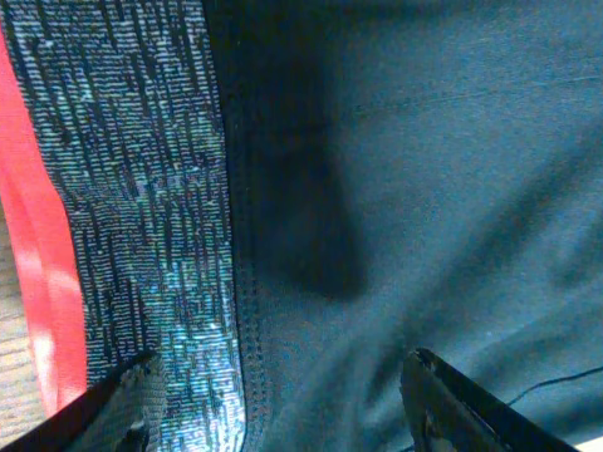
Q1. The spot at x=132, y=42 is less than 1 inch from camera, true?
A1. No

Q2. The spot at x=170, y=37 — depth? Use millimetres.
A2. ~86 millimetres

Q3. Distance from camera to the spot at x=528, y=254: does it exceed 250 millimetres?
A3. No

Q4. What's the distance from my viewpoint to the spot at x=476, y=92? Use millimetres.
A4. ~116 millimetres

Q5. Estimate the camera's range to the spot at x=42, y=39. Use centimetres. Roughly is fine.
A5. ~8 centimetres

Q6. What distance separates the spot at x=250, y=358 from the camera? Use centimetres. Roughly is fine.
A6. ~12 centimetres

